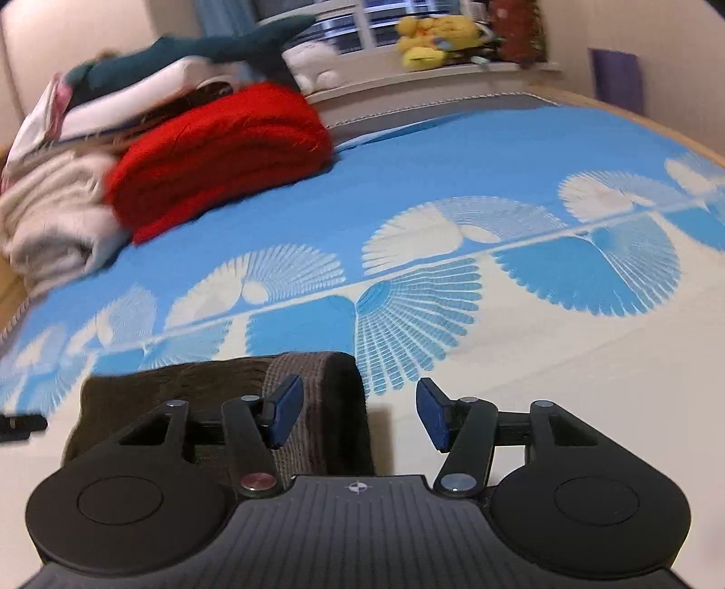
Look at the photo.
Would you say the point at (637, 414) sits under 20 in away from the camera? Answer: yes
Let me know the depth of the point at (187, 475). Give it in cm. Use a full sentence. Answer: The depth of the point at (187, 475) is 6 cm.
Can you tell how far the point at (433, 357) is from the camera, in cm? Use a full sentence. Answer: The camera is separated from the point at (433, 357) by 31 cm.
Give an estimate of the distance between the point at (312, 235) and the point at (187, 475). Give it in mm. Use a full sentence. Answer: The point at (312, 235) and the point at (187, 475) sit about 519 mm from each other.
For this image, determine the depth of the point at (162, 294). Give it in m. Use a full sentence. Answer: The depth of the point at (162, 294) is 0.55 m.
